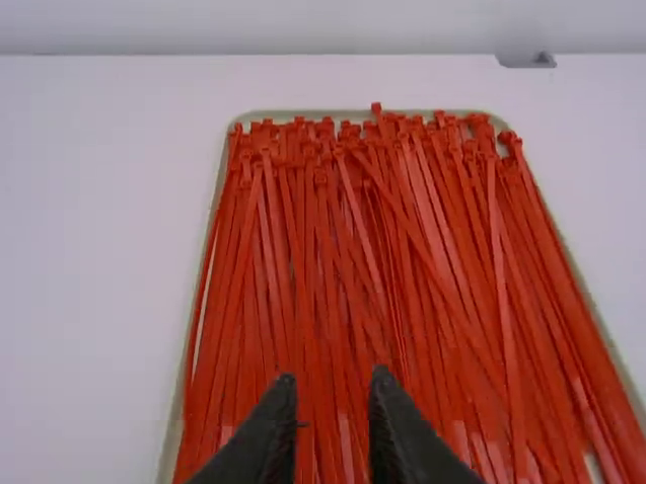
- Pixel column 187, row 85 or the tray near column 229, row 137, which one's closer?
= tray near column 229, row 137
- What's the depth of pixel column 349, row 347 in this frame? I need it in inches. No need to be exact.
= 9
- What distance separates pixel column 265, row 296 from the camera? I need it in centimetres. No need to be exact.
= 26
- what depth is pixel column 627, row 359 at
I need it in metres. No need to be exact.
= 0.24
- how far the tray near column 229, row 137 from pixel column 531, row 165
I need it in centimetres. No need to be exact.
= 27
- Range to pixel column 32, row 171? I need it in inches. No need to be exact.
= 13
